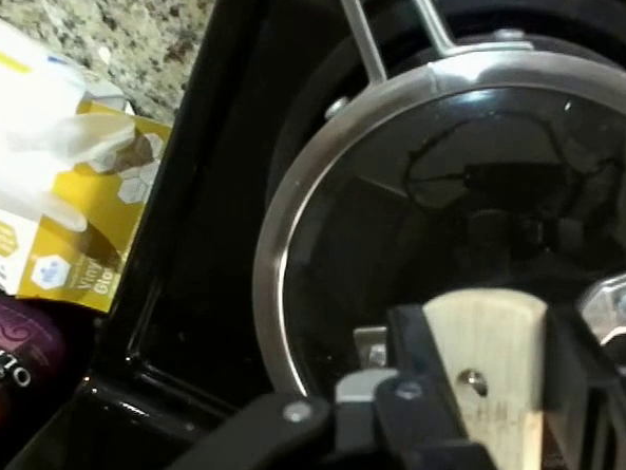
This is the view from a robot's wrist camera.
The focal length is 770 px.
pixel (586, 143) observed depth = 24.5 centimeters.
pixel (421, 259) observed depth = 26.8 centimeters.
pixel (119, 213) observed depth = 44.3 centimeters.
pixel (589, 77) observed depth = 23.9 centimeters.
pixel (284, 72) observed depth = 38.5 centimeters.
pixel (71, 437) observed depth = 41.4 centimeters.
